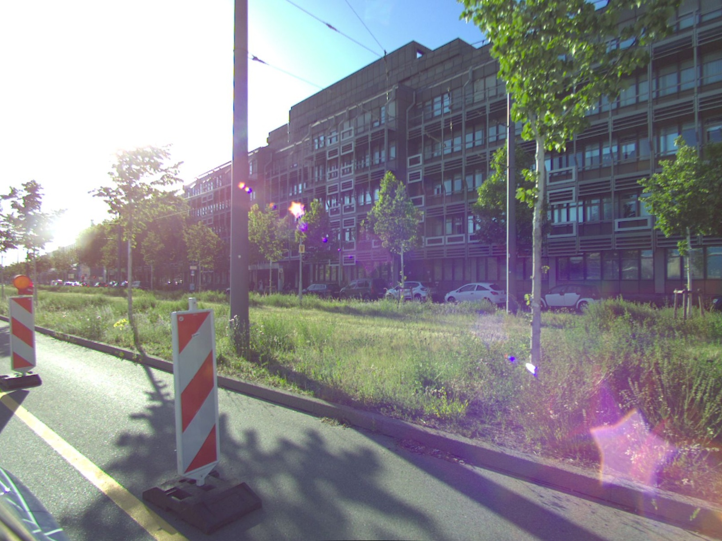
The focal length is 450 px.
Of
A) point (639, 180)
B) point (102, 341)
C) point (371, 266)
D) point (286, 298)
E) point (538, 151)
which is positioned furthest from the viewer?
point (371, 266)

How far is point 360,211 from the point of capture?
4952 centimetres

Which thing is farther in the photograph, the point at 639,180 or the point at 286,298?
the point at 639,180

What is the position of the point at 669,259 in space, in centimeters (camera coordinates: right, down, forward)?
(2063, -71, 2947)

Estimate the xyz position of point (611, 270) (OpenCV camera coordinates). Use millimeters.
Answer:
(18283, -28, 32339)

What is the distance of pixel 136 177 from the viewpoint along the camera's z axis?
12.7 metres

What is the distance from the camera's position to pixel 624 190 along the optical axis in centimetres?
3140

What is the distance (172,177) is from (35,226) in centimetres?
1251

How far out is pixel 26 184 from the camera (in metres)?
20.6

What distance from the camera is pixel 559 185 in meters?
33.9

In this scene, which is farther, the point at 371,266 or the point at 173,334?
the point at 371,266

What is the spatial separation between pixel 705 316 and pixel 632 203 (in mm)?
22687

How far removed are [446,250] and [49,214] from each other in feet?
101

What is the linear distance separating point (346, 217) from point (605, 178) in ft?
86.2

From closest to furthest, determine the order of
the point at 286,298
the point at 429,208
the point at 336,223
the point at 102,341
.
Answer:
the point at 102,341
the point at 286,298
the point at 429,208
the point at 336,223

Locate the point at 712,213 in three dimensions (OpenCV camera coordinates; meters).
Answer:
(10.02, -1.57, 12.53)

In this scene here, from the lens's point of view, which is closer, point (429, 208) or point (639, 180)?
point (639, 180)

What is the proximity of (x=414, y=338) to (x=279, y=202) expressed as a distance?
5804 centimetres

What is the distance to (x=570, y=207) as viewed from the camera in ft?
114

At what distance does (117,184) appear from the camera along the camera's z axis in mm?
12793

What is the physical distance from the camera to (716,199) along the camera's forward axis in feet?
40.8

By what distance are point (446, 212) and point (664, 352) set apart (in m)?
37.5

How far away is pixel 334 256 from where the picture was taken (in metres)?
42.9
